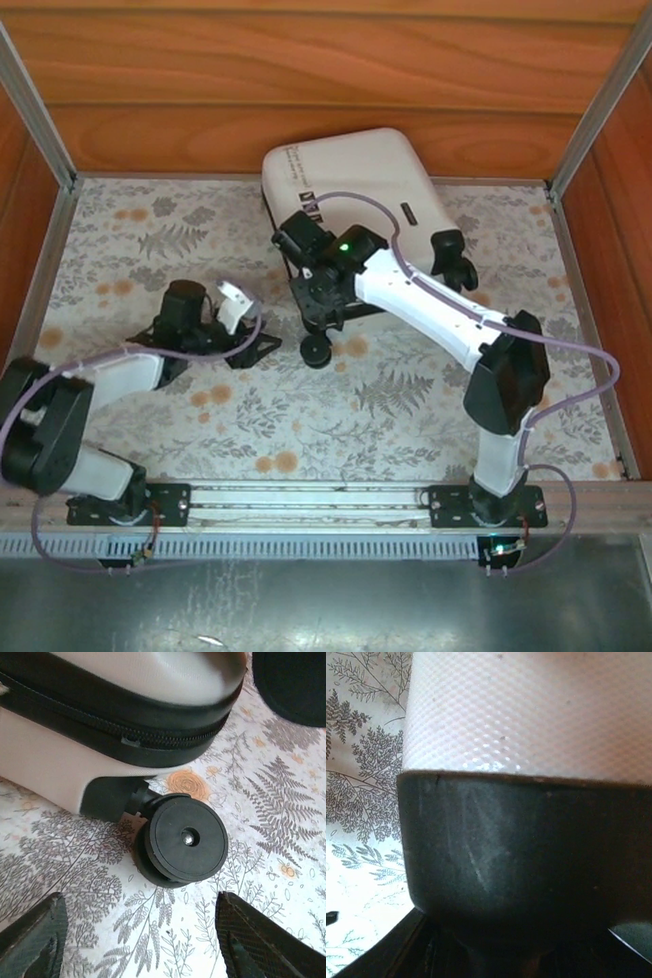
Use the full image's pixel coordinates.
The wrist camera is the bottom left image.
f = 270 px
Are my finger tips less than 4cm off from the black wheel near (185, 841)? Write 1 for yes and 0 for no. 0
